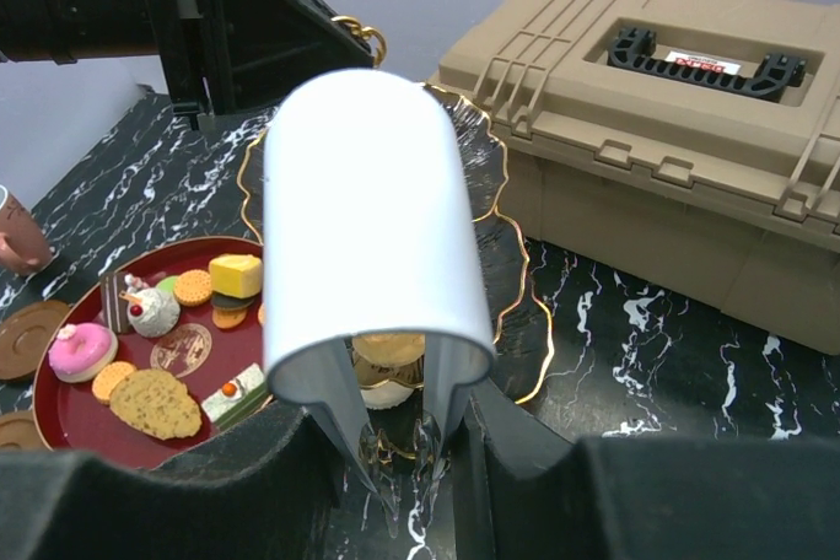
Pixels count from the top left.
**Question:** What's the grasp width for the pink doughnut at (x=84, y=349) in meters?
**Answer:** 0.070

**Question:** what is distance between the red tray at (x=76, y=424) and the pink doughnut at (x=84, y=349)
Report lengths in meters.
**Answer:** 0.080

